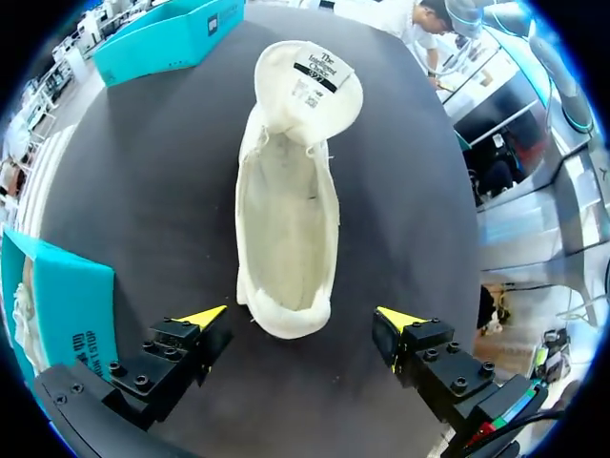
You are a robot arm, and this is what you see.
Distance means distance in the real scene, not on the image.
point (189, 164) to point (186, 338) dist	0.240 meters
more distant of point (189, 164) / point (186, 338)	Point (189, 164)
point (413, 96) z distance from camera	0.364 meters
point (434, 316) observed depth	0.256 meters
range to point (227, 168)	0.238 meters
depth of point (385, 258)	0.256 meters
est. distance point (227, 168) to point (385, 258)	0.240 meters
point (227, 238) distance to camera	0.222 meters
